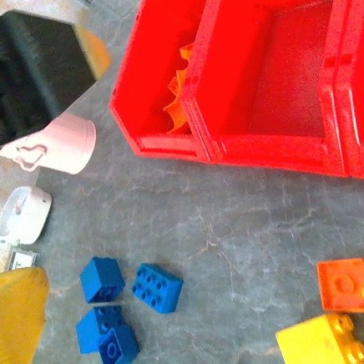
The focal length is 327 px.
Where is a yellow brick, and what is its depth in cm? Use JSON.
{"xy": [322, 343], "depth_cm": 19.6}
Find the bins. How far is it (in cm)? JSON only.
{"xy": [275, 143], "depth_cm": 24.3}
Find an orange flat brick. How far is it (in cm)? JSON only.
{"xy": [344, 285], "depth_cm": 21.7}
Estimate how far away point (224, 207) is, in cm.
31.2
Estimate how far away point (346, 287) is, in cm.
21.6
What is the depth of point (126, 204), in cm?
41.0
